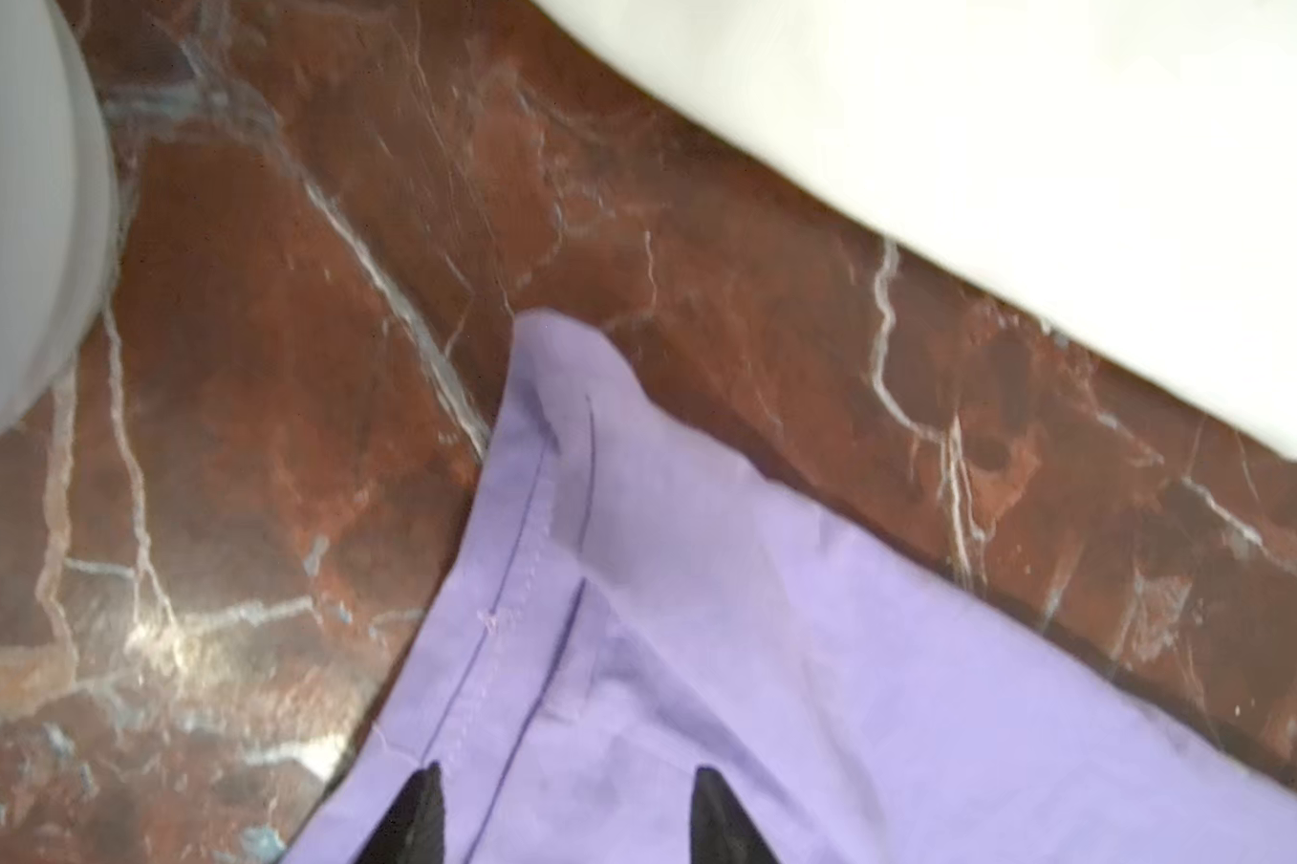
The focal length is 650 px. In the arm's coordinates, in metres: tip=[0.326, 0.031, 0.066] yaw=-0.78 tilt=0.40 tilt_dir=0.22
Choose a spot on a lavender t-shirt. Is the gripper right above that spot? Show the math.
Lavender t-shirt: pixel (1030, 853)
Going straight down, the gripper lands at: (504, 646)
Error right in the picture ≈ 0.162 m
Error up in the picture ≈ -0.081 m
Picture right, in the arm's axes = (cos(yaw), sin(yaw)) = (cos(-0.78), sin(-0.78)) = (0.711, -0.703)
Picture up, in the arm's axes = (-sin(yaw), cos(yaw)) = (0.703, 0.711)
Move = error right * picture right + error up * picture up = 0.162 * (0.711, -0.703) + (-0.081) * (0.703, 0.711) = (0.058, -0.171) m
Goal = tip + move = (0.326, 0.031) + (0.058, -0.171) = (0.384, -0.140) m
Length of the move = sqrt(0.058^2 + (-0.171)^2) = 0.181 m
Lined up (within 0.02 m)? 0.181 >= 0.02, so no
